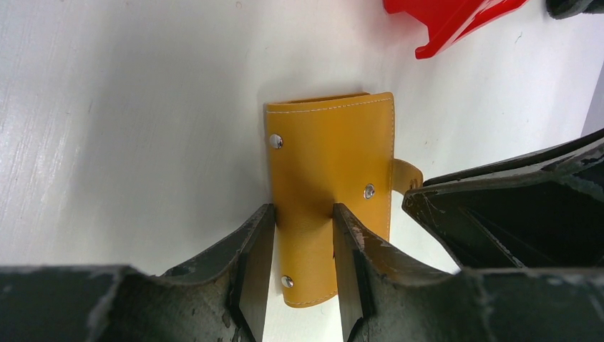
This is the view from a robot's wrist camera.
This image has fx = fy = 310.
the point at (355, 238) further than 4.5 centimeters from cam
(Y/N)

Y

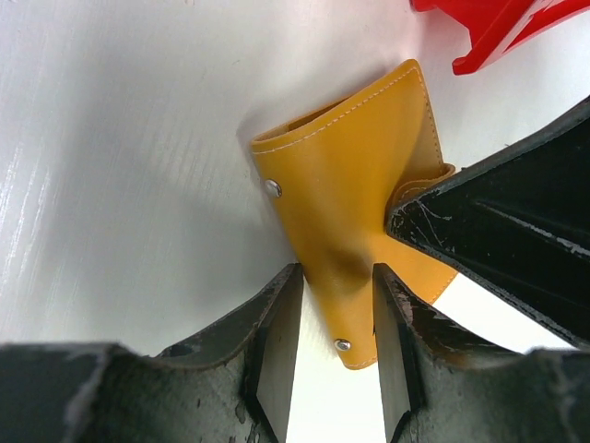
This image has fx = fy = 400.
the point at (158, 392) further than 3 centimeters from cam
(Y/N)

Y

